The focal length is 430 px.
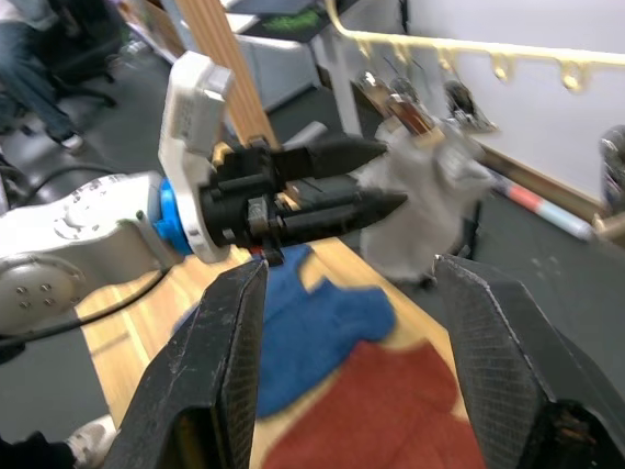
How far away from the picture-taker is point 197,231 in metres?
0.25

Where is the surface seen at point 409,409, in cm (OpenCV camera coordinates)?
(7.9, 14.2, 35.0)

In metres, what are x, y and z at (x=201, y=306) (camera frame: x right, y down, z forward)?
(-0.020, 0.013, 0.078)

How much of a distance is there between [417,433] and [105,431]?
3.190 feet

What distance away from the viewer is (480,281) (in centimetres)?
8.0

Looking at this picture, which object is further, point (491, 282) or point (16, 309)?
point (16, 309)

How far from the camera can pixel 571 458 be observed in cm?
6.0

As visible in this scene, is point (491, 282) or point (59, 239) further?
point (59, 239)

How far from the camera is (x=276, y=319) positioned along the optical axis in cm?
43.8

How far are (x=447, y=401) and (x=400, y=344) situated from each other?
0.06m

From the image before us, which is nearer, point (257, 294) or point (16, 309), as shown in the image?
point (257, 294)

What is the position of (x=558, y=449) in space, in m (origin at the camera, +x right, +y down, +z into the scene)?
(0.035, 0.031, 0.061)

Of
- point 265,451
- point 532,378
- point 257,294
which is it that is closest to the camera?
point 532,378

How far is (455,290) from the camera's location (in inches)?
3.63

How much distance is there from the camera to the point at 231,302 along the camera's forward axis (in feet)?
0.25

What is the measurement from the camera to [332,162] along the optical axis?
0.28 meters

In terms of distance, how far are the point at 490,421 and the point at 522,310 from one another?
0.066 ft

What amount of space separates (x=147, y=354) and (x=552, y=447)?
17.47 inches

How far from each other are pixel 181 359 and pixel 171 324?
422 millimetres

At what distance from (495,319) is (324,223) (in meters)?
0.17

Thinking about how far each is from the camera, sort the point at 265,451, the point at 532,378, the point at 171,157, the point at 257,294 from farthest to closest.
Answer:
the point at 265,451
the point at 171,157
the point at 257,294
the point at 532,378

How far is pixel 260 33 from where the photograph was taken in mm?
1120

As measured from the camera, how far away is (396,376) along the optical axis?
36.7 cm
